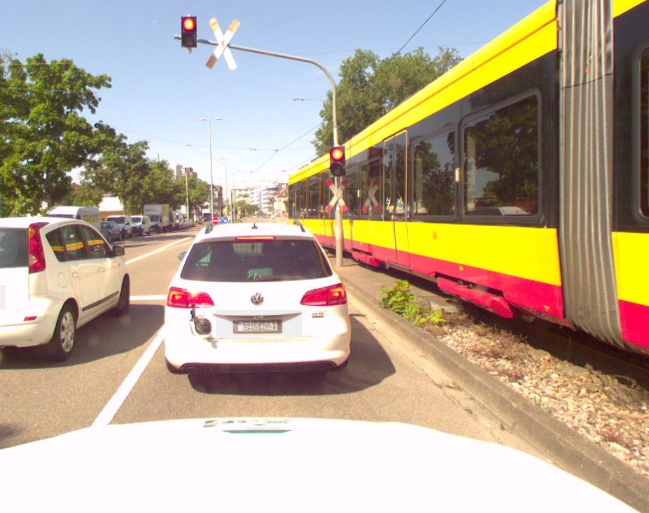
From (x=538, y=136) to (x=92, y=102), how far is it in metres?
33.2

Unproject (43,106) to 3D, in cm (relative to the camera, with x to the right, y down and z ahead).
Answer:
(-1664, -869, 2929)

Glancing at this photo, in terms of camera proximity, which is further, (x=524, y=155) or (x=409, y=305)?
(x=409, y=305)

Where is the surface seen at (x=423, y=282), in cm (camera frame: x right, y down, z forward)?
(170, 43, 1045)

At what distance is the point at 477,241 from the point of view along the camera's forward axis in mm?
6917

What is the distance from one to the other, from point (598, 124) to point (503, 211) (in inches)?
70.3

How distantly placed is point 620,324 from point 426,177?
4411mm

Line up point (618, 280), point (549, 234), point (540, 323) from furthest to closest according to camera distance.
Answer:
point (540, 323)
point (549, 234)
point (618, 280)

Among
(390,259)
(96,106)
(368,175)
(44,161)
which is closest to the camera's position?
(390,259)

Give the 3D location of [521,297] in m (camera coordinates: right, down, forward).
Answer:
(2.02, 0.39, 6.22)

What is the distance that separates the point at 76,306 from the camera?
5.97 meters

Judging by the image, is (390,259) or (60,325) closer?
(60,325)

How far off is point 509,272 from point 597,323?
1663 mm

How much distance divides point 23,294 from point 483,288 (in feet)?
16.9

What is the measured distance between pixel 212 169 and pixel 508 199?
144 ft

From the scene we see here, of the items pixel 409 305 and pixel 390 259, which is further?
pixel 390 259

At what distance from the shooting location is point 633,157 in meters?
4.57

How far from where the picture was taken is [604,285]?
467 cm

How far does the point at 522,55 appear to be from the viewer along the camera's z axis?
585 cm

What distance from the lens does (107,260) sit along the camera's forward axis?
723 centimetres

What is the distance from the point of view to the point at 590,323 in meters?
4.93

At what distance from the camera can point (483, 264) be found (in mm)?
6819

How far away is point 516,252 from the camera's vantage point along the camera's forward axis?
6197mm
